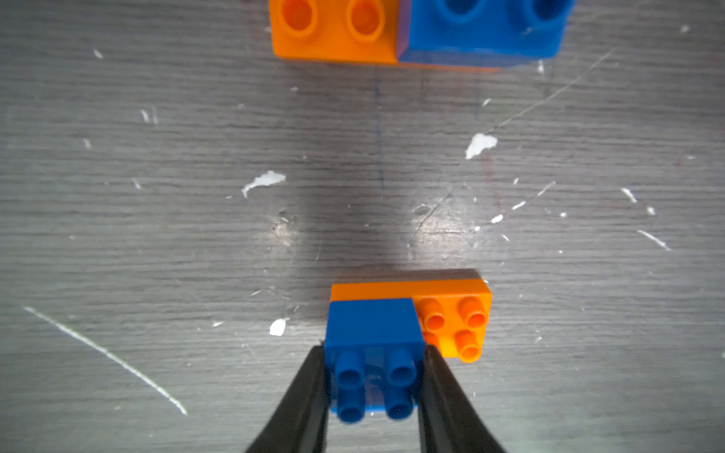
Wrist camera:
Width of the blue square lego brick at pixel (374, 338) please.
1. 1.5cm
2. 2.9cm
2.
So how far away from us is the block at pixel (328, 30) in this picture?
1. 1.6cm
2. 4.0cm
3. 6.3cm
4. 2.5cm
3.
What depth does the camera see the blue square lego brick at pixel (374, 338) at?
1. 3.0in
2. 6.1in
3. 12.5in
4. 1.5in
1.
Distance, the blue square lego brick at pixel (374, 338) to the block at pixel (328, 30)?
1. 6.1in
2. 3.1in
2.
